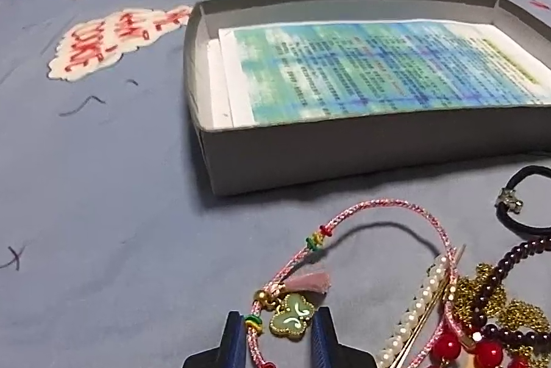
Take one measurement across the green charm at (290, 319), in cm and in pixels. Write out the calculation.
Actual span ≈ 1.5 cm
Endpoints: (283, 336), (301, 295)
Apparent span = √((301 - 283)² + (336 - 295)²) = 45 px
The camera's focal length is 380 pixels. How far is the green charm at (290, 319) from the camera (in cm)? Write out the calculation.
Distance = focal length × actual span / apparent span = 380 × 1.5 / 45 = 12.7 cm
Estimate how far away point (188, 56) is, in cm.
19.4
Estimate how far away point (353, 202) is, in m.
0.158
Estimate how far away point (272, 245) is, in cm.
14.6
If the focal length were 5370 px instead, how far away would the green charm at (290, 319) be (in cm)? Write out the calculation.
Distance = focal length × actual span / apparent span = 5370 × 1.5 / 45 = 179.0 cm
